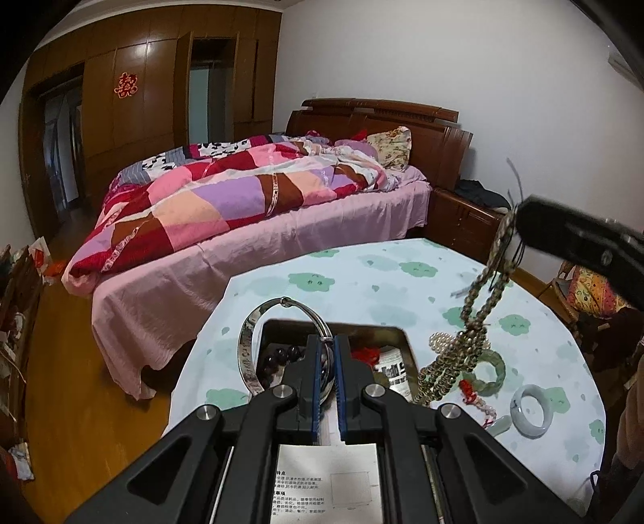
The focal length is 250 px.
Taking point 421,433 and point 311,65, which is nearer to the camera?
point 421,433

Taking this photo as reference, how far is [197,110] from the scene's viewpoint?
2.692 m

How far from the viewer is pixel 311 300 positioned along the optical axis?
32.9 cm

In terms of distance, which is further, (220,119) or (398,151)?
(220,119)

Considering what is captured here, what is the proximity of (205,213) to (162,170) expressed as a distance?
32.56 inches

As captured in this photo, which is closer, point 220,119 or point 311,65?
point 311,65

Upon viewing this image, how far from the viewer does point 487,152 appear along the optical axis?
136.2cm

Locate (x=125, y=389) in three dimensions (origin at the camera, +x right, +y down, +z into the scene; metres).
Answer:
(-0.700, 0.389, 0.592)

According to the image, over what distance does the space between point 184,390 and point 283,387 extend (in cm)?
21.5

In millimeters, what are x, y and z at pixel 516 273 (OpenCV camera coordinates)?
(1488, -40, 1506)

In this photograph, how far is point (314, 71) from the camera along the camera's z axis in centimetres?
213.2

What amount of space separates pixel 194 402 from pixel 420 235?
1756 mm

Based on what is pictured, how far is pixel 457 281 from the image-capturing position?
39.0 centimetres

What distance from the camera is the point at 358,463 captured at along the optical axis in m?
0.165

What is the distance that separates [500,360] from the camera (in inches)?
9.80

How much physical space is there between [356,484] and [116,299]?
2.397 ft

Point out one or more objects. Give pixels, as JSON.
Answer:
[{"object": "silver bangle", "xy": [257, 343]}, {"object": "bead chain", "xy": [462, 343]}]

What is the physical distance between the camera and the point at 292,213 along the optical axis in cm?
94.4
